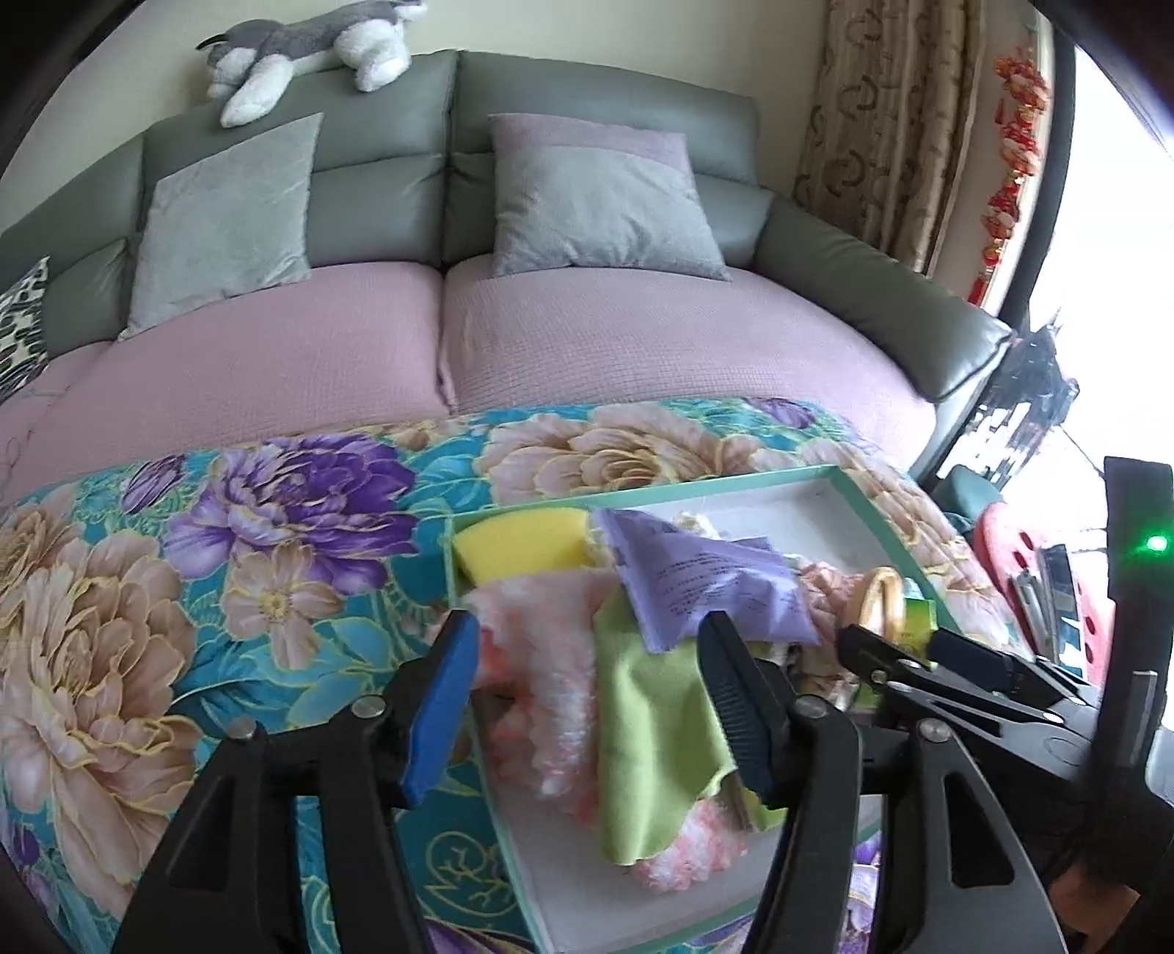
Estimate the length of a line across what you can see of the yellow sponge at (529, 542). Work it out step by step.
Actual size ≈ 6.9 cm
Edge pixels: (456, 556), (586, 532)
Size in pixels = √((586 − 456)² + (556 − 532)²) = 132 px
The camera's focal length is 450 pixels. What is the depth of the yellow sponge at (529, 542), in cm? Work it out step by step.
Distance from the camera = focal length × actual size ÷ size in pixels = 450 × 6.9 ÷ 132 = 23.5 cm
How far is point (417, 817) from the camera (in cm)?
15.4
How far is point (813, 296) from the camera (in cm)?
79.2
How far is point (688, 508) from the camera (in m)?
0.289
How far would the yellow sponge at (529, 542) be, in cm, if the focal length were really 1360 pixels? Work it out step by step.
Distance from the camera = focal length × actual size ÷ size in pixels = 1360 × 6.9 ÷ 132 = 71.1 cm
